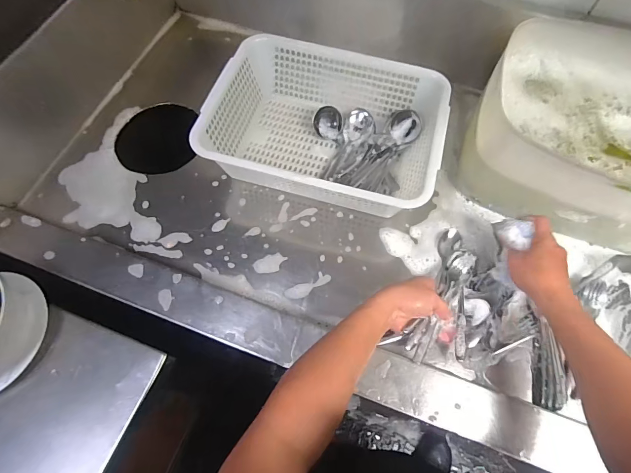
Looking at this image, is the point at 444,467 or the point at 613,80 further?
the point at 444,467

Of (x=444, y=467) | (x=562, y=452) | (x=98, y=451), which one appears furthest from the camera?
(x=444, y=467)

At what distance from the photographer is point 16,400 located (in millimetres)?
490

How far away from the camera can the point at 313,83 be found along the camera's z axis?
716 mm

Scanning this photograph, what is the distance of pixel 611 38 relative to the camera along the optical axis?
2.053ft

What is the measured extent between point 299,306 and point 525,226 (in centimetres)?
35.5

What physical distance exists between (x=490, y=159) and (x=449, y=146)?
0.171 meters

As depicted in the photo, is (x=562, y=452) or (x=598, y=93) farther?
(x=562, y=452)

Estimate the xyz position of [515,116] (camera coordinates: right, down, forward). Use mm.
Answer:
(332, -199, 599)

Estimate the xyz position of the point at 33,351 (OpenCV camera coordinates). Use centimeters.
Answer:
(-40.1, 16.4, 51.3)

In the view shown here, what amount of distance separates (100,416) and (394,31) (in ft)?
2.801

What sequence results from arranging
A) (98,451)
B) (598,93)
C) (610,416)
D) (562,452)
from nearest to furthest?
1. (610,416)
2. (98,451)
3. (598,93)
4. (562,452)

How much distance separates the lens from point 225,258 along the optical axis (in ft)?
1.998

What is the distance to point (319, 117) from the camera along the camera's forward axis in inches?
27.46

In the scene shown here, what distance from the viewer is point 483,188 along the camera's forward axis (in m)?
0.626

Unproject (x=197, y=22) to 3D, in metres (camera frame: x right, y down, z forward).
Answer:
(-0.279, -0.504, 0.850)

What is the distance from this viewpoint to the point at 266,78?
0.720 metres

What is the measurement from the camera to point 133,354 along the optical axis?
0.512 meters

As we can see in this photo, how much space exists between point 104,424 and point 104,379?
0.059m

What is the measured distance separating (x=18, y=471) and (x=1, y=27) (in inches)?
25.38

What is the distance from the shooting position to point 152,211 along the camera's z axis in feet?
2.139

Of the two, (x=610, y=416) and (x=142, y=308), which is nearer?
(x=610, y=416)

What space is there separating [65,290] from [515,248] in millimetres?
677
